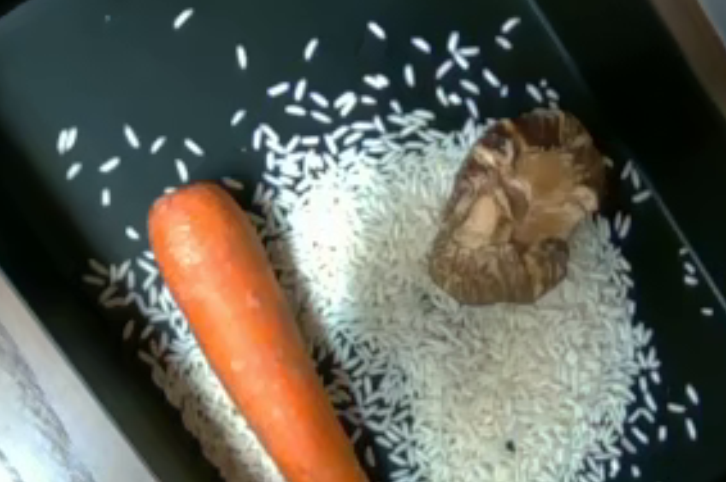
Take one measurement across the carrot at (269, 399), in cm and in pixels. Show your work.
Physical size ≈ 2.3 cm
Edge pixels: (243, 413), (316, 376)
Size in the image = √((316 - 243)² + (413 - 376)²) = 82 px
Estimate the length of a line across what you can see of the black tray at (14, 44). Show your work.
Physical size ≈ 19.3 cm
Edge pixels: (114, 416), (654, 15)
Size in the image = √((654 - 114)² + (416 - 15)²) = 673 px
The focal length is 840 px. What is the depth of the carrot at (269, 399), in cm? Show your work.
Depth = focal length × physical size / size in the image = 840 × 2.3 / 82 = 23.6 cm
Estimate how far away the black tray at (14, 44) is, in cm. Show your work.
Depth = focal length × physical size / size in the image = 840 × 19.3 / 673 = 24.1 cm
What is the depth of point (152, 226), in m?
0.229
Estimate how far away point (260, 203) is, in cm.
25.4
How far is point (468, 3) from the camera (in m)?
0.260
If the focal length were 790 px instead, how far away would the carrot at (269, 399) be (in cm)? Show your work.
Depth = focal length × physical size / size in the image = 790 × 2.3 / 82 = 22.2 cm
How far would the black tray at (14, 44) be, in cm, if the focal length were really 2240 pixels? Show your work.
Depth = focal length × physical size / size in the image = 2240 × 19.3 / 673 = 64.2 cm
